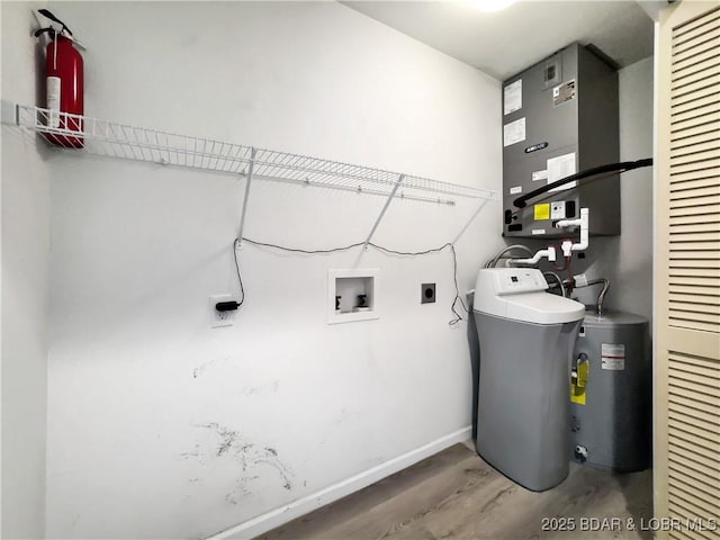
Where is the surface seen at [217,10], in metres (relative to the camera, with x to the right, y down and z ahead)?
(-0.59, -1.07, 1.17)

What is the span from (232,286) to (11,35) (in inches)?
35.7

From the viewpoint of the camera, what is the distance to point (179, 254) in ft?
3.64

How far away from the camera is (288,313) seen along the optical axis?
1336mm

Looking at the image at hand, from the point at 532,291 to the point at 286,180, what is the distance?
1582 mm

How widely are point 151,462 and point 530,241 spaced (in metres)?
2.70

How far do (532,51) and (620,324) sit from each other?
5.82ft

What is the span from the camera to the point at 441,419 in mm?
1855

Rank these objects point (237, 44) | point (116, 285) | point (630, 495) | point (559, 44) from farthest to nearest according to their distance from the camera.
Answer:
point (559, 44)
point (630, 495)
point (237, 44)
point (116, 285)

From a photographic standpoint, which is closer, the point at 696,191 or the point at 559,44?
the point at 696,191

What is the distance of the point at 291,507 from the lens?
134 centimetres

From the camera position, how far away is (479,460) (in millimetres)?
1771

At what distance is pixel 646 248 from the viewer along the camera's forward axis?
1.95 meters

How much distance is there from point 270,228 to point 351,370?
84 centimetres

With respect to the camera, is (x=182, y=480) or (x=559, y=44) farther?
(x=559, y=44)

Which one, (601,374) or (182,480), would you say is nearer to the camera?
(182,480)

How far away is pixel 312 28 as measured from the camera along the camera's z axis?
138cm

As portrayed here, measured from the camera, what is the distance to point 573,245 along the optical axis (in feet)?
5.60

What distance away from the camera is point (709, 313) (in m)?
1.04

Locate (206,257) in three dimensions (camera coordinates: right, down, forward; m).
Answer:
(-0.63, -0.05, 1.16)

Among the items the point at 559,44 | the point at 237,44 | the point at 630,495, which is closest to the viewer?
the point at 237,44

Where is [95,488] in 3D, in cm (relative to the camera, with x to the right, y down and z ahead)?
(-93, 77, 100)

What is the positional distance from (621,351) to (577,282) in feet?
2.17
